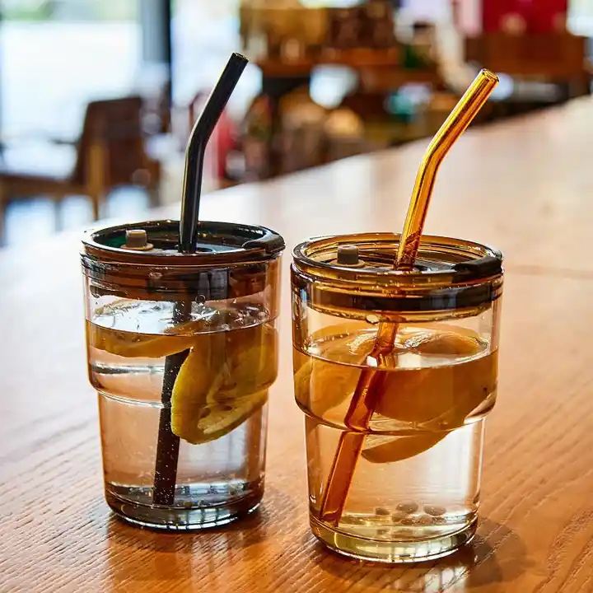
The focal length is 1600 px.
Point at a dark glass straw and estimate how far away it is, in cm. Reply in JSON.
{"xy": [189, 245], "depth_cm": 67.1}
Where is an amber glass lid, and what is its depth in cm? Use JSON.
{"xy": [391, 286], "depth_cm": 61.4}
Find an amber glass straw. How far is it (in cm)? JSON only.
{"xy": [406, 264], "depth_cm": 64.6}
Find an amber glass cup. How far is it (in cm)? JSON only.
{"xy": [403, 389], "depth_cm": 62.9}
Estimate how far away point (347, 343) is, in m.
0.635
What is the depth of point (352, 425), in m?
0.637
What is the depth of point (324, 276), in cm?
62.7
